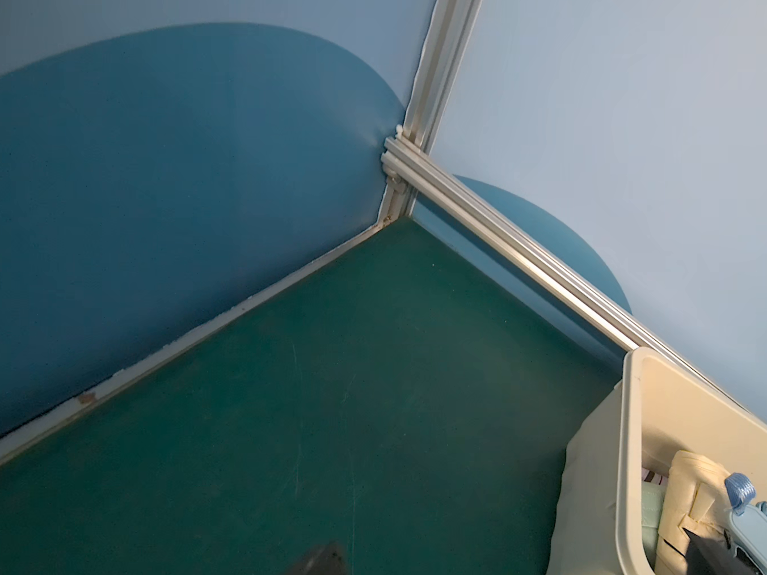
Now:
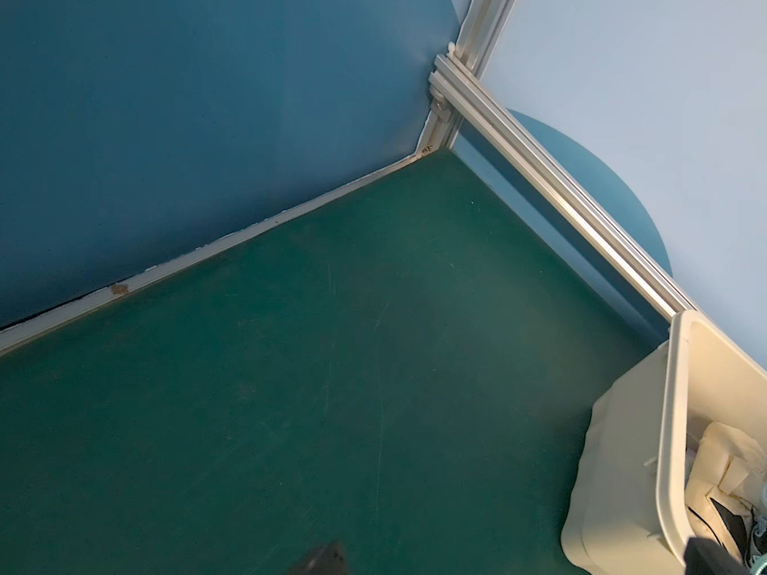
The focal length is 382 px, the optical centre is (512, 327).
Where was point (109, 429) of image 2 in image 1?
[76, 544]
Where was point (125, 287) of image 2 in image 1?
[92, 395]
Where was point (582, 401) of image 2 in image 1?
[556, 442]
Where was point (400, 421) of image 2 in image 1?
[372, 492]
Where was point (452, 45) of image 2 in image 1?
[400, 127]
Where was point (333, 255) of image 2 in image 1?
[298, 336]
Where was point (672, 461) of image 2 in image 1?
[628, 503]
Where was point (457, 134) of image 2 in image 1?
[415, 202]
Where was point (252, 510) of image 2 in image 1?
out of view
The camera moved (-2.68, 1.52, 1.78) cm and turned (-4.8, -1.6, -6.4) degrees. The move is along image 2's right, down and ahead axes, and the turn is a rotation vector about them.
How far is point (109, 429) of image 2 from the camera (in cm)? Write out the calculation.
Same point in image 1: (76, 544)
Lens distortion: small, but non-square pixels can throw off triangulation
Depth by eye: about 21.0 cm
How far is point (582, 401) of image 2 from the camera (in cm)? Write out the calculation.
Same point in image 1: (556, 442)
Lens distortion: small, but non-square pixels can throw off triangulation
Depth by eye: about 40.4 cm
